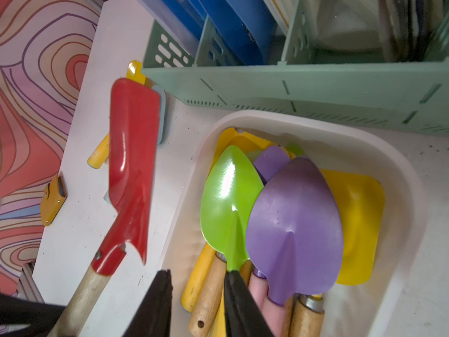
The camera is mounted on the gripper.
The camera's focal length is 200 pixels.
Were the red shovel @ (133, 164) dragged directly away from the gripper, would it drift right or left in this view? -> left
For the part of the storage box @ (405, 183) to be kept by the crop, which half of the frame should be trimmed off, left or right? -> left
